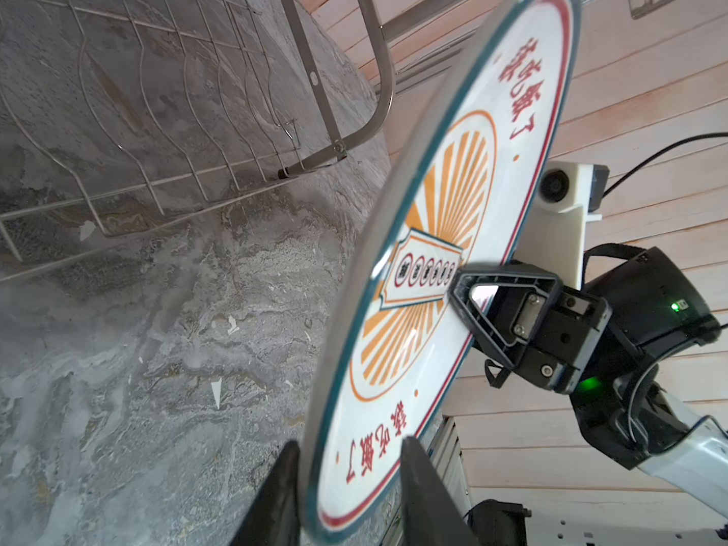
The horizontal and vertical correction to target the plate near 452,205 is 3.5cm right and 4.9cm up.
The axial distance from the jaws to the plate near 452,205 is 5.5cm.
